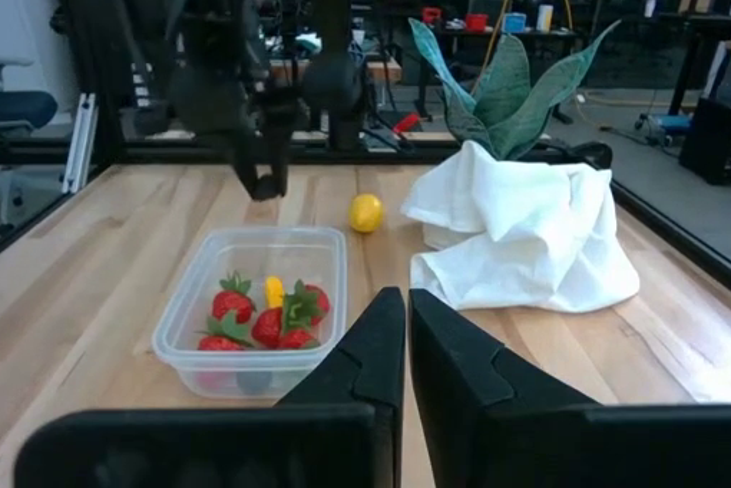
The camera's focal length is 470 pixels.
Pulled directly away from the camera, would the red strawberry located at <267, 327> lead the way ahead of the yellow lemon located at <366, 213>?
no

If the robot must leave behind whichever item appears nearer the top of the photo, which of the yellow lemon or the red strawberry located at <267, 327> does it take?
the red strawberry

